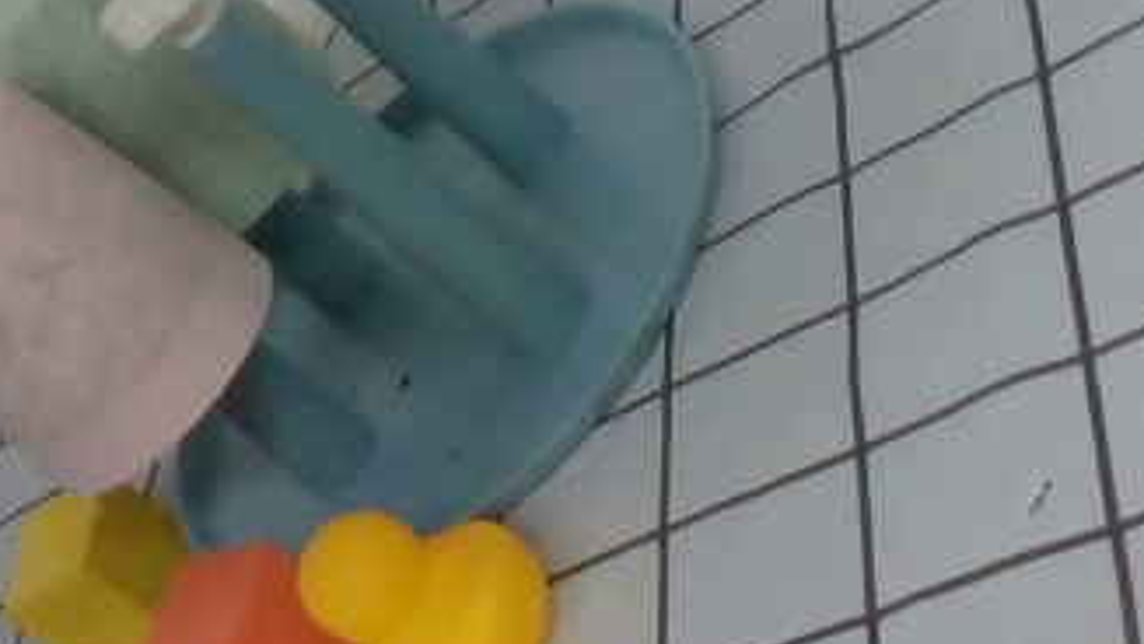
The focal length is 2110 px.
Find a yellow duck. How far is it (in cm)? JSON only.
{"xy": [446, 617], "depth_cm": 38.0}
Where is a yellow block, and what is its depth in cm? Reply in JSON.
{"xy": [96, 558], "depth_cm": 45.6}
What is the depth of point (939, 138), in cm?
38.7
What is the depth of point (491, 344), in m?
0.438
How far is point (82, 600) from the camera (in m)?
0.460
